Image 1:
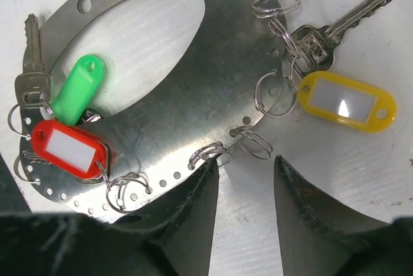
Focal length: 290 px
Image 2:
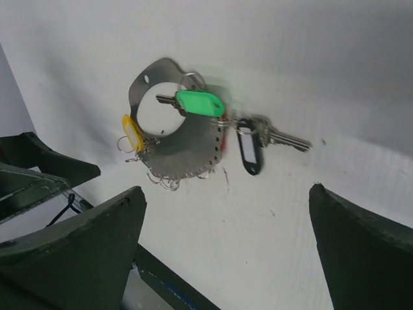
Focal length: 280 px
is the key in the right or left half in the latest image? right
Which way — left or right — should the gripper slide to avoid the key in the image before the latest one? right
